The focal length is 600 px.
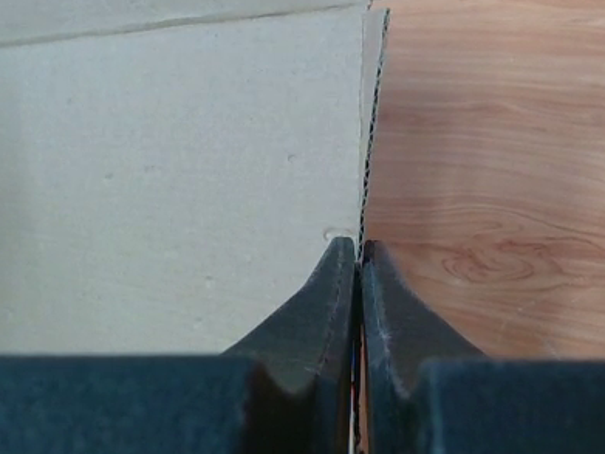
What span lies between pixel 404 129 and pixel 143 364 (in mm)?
331

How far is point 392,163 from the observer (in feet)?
1.144

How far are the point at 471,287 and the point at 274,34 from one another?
0.169 metres

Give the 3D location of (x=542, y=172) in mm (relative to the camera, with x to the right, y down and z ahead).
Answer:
(129, -29, 311)

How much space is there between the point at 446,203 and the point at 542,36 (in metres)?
0.118

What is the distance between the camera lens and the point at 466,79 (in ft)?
1.140

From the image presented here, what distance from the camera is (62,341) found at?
27.0cm

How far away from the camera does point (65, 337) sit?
0.269 metres

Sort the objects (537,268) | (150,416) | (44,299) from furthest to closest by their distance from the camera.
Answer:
(537,268), (44,299), (150,416)

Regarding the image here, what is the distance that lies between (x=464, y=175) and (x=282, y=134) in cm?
15.3

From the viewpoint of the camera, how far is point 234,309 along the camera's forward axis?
0.226 meters

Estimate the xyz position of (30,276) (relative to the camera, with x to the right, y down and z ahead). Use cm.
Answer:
(-11.9, 2.1, 28.0)

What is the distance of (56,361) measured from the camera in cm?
3.7

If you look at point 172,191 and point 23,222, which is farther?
point 23,222

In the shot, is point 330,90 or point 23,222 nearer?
point 330,90

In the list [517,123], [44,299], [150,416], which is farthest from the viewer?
[517,123]

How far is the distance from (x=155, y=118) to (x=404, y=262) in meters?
0.155

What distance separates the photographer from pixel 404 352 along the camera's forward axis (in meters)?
0.082

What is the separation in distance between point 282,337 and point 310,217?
11.9 centimetres

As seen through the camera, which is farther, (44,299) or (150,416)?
(44,299)

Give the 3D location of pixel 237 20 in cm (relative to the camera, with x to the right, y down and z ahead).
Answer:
(-2.4, -7.5, 21.8)

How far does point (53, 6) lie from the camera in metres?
0.256

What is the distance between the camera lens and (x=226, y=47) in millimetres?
221
